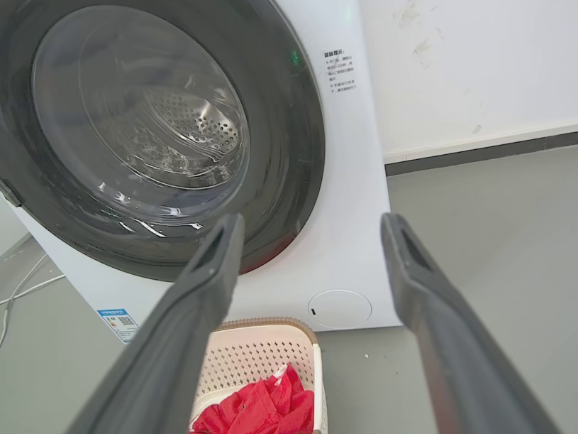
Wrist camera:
Prompt: Would the spot at pixel (10, 422) be farther from the viewpoint than the spot at pixel (50, 163)? Answer in JSON.
Response: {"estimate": true}

Prompt: Estimate how far from the lens the spot at pixel (15, 68) is. Report lengths in meters. Answer in JSON.
Response: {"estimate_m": 0.442}

Prompt: The spot at pixel (257, 403) and the spot at pixel (349, 151): which of them is farther from the lens? Answer in JSON.
Response: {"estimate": "spot at pixel (257, 403)"}

Prompt: Is the spot at pixel (35, 30) more than 0.7 m from where the picture was taken? Answer in JSON.
Response: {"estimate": false}

Prompt: Say how far the spot at pixel (257, 403) is from the spot at pixel (10, 422). Report lengths in meters. Answer in JSON.
Response: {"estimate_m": 0.601}

Prompt: distance camera the spot at pixel (204, 301)
Report lengths in meters. Answer in JSON.
Response: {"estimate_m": 0.086}

